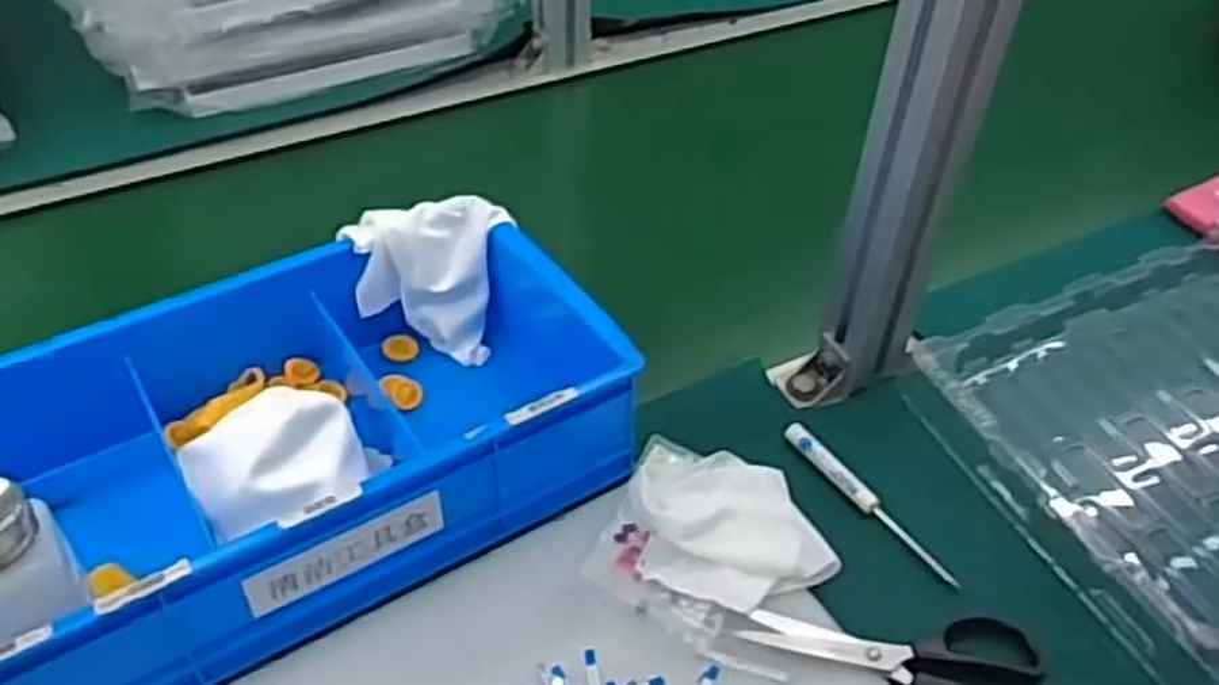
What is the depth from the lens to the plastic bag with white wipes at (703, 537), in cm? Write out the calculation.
Edges: (650, 439), (855, 640)
Actual size across the line of sight ≈ 15.3 cm
Size in pixels = √((855 - 650)² + (640 - 439)²) = 287 px
Focal length ≈ 1040 px
Depth = focal length · actual size / size in pixels = 1040 · 15.3 / 287 = 55.4 cm
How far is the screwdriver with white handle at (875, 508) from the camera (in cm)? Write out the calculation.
Edges: (787, 426), (960, 588)
Actual size across the line of sight ≈ 13.5 cm
Size in pixels = √((960 - 787)² + (588 - 426)²) = 237 px
Depth = focal length · actual size / size in pixels = 1040 · 13.5 / 237 = 59.2 cm
